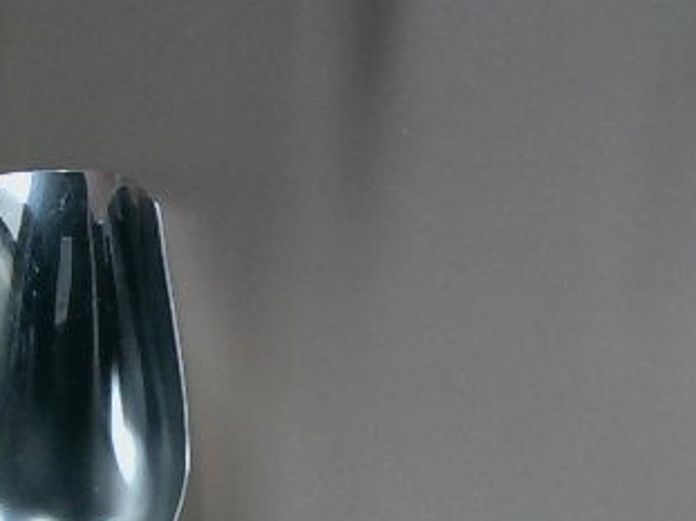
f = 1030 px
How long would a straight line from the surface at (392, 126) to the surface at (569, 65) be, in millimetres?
64 millimeters.
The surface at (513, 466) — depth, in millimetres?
353 millimeters.
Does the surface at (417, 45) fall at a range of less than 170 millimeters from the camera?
No.
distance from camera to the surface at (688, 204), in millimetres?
355 millimeters.
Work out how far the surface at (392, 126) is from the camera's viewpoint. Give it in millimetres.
360 millimeters.
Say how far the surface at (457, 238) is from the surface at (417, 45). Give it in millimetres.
67 millimeters.
